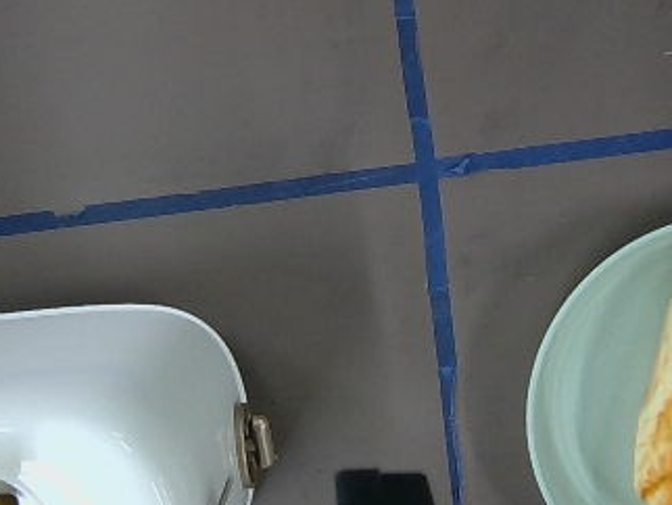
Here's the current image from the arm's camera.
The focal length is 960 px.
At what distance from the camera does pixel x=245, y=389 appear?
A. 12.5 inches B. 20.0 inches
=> B
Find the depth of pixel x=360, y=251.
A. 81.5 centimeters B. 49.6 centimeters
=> B
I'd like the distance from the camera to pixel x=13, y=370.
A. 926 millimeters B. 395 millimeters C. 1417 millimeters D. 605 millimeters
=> B
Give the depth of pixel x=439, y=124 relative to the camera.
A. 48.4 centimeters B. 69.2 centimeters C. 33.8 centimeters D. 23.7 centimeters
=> A
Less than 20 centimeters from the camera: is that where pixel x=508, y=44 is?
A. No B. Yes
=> A
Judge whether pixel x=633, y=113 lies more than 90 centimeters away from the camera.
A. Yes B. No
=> B
